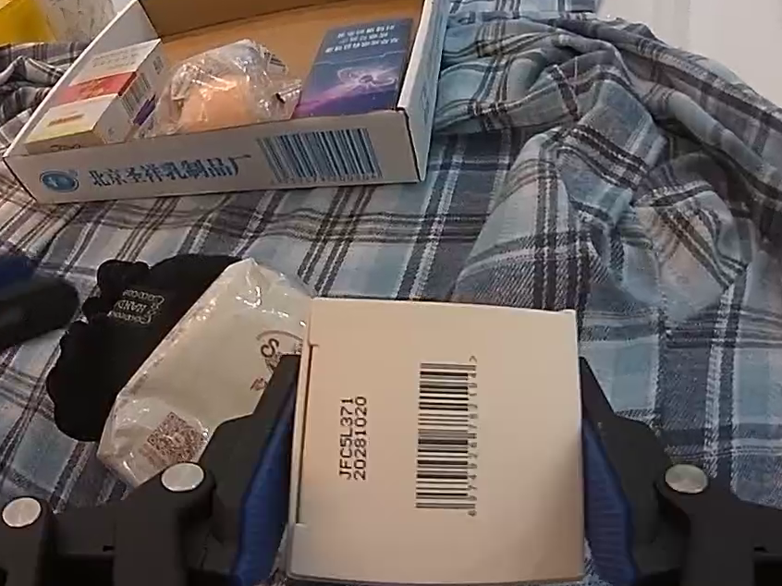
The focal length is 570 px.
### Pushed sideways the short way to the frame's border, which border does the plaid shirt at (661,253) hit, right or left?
Right.

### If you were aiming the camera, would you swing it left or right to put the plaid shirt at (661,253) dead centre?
Right.

